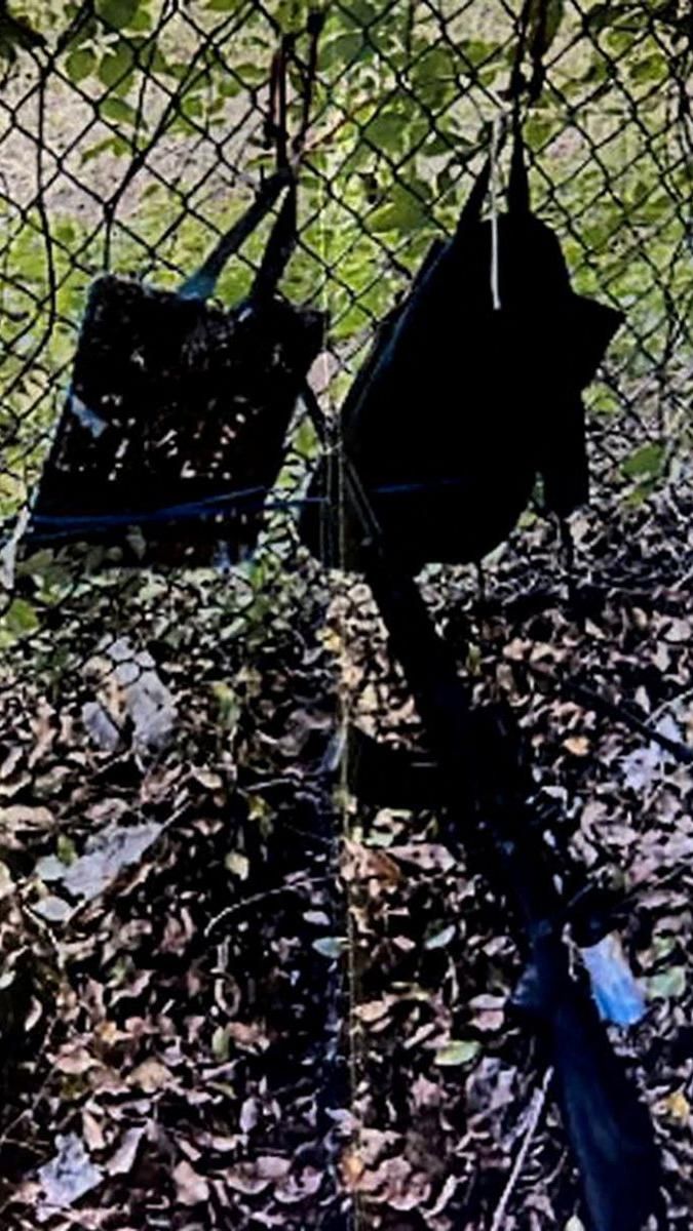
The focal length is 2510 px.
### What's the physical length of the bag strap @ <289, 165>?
0.33 meters

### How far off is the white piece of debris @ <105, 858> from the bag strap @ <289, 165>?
0.81 meters

